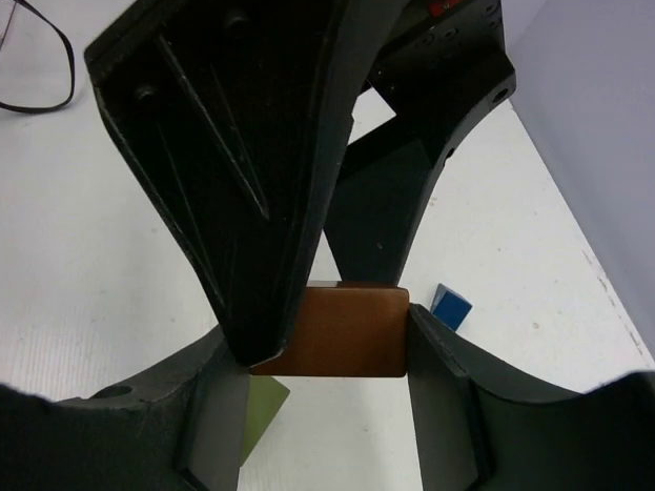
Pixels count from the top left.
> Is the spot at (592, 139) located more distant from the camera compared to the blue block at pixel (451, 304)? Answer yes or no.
Yes.
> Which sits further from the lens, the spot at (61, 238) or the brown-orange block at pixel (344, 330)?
spot at (61, 238)
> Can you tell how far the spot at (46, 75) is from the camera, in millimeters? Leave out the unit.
417
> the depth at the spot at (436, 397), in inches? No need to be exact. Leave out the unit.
4
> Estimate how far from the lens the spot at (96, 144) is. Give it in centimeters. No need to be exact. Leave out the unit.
39
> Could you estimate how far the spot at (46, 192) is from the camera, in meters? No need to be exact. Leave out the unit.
0.35
